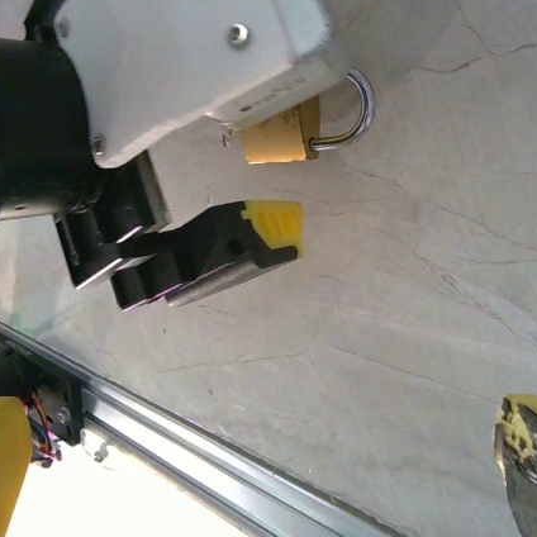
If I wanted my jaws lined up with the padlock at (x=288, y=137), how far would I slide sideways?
Right 0.015 meters.
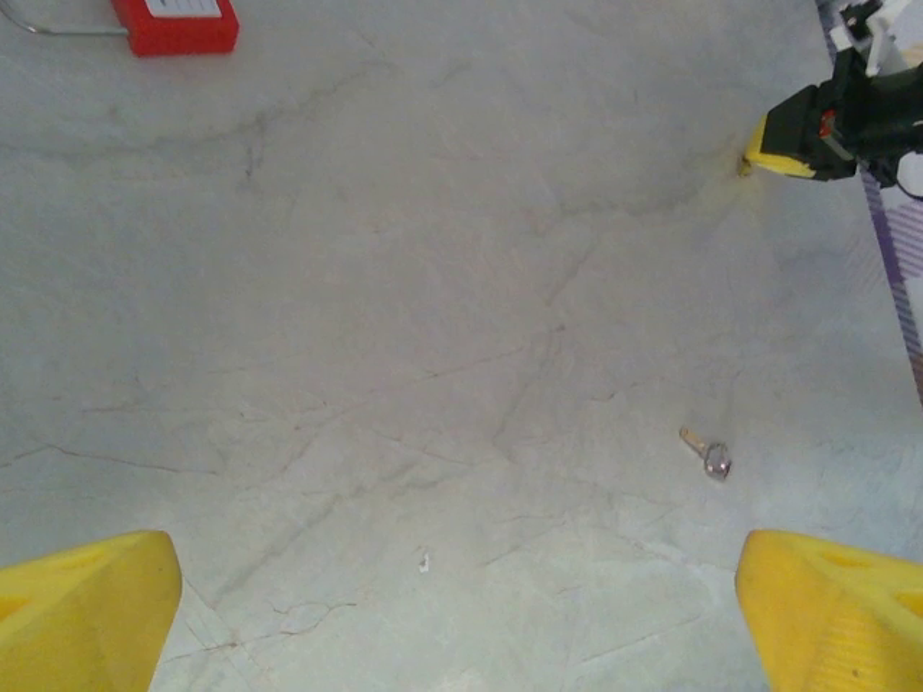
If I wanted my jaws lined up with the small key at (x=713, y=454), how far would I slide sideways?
Right 0.181 meters.
